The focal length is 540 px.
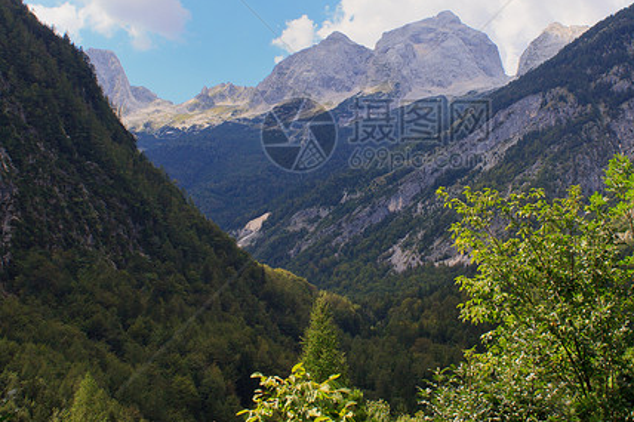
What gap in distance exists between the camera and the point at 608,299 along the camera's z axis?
948cm

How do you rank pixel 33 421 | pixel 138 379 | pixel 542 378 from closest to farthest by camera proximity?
1. pixel 542 378
2. pixel 33 421
3. pixel 138 379

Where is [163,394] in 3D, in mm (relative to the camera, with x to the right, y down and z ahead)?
(-21042, 25483, 85071)

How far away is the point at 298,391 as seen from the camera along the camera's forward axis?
646 cm

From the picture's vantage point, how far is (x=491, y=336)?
1149 cm

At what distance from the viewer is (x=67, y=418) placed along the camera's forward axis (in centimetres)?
6519

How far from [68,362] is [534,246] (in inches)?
3491

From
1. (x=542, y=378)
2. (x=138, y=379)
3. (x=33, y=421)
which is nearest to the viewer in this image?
(x=542, y=378)

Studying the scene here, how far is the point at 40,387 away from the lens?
3013 inches

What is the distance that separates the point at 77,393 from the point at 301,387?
2631 inches

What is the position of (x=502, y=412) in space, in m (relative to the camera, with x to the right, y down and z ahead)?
(2.79, 2.87, 8.05)

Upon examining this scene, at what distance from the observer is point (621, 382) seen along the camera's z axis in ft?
30.1

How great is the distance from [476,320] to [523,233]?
2.34 m

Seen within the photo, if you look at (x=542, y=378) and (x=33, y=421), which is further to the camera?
(x=33, y=421)

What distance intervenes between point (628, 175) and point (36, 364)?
85.8 meters

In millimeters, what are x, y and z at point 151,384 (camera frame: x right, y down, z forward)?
(-23360, 24627, 87321)

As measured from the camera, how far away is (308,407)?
605cm

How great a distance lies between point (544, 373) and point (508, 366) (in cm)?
67

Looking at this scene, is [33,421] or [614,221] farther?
[33,421]

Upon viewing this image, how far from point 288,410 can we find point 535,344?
5.67 metres

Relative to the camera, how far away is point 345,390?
639cm

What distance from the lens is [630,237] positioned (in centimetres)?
1099
